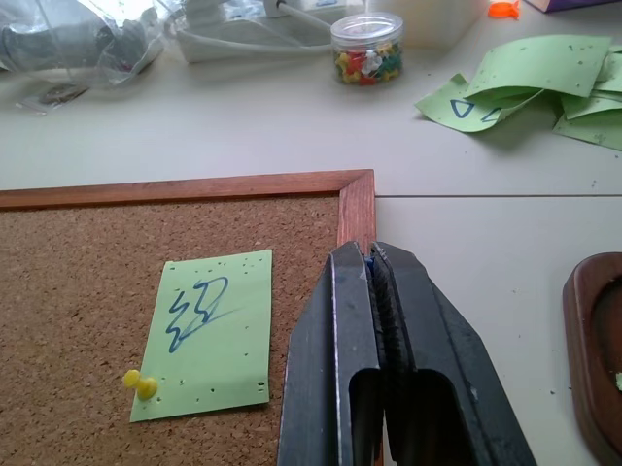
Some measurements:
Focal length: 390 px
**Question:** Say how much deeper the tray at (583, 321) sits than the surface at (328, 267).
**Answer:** ~0.054 m

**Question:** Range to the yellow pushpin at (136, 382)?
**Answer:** ~0.133 m

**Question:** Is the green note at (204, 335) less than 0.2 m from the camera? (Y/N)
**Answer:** Y

